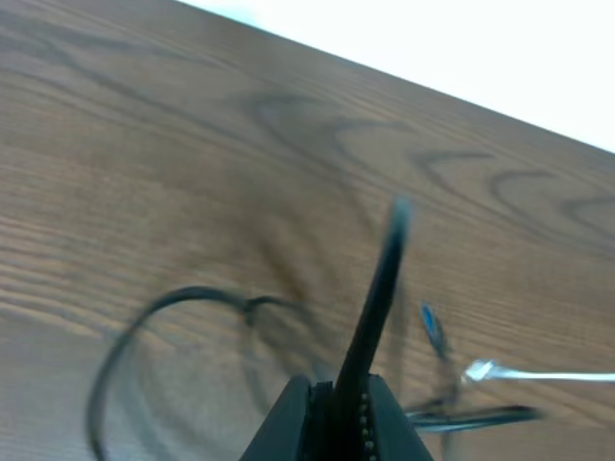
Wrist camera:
range to the spot at x=57, y=191	0.418 m.
range to the spot at x=27, y=398	0.365 m.
range to the spot at x=241, y=326	0.418 m.
range to the spot at x=317, y=219	0.467 m.
range to the spot at x=395, y=306	0.457 m.
range to the spot at x=327, y=33	0.509 m.
viewer distance to the spot at x=592, y=160	0.583 m.
